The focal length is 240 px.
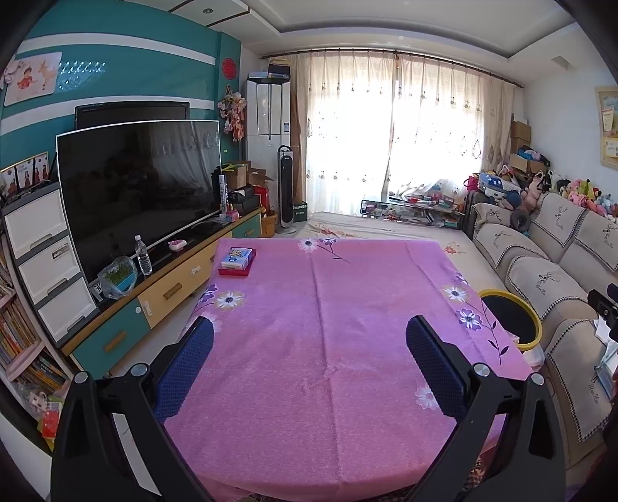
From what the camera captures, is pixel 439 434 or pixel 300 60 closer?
pixel 439 434

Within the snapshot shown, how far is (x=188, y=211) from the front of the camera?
1.726 metres

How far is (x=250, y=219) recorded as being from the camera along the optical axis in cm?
215.1

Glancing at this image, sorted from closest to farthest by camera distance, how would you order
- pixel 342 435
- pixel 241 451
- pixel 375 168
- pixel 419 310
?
pixel 241 451
pixel 342 435
pixel 419 310
pixel 375 168

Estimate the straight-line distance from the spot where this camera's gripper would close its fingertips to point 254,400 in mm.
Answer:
206

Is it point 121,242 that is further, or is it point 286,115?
point 286,115

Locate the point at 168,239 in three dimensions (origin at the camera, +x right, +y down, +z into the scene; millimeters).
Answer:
(-1000, -106, 1518)

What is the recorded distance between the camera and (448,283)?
0.494 m

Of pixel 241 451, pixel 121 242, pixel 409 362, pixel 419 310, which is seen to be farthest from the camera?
pixel 121 242

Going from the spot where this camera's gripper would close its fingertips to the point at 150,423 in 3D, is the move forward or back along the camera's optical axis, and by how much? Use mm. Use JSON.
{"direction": "back", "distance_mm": 89}

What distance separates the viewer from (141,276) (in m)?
1.105

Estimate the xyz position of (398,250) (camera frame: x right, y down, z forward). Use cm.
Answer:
(25.0, -1.0, 61.8)

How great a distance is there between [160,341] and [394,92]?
3.348 m

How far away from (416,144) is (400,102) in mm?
569

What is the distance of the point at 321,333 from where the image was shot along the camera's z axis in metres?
0.371

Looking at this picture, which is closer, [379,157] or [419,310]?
[419,310]

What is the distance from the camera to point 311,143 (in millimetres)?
2820

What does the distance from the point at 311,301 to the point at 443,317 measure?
10.29 inches

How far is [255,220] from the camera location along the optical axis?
2.243 meters

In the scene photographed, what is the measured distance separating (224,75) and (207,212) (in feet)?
5.117

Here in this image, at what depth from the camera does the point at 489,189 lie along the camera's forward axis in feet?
6.241

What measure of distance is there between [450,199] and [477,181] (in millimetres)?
442

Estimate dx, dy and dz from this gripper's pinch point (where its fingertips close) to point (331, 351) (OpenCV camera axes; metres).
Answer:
(0.038, 0.111, 0.204)

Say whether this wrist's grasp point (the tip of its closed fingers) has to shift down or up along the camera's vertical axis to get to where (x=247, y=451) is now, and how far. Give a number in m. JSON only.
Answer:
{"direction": "down", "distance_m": 0.185}

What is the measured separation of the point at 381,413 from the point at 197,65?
2654 mm

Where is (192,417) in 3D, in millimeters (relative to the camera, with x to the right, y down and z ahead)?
(-141, 203, 219)

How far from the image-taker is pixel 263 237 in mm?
2476
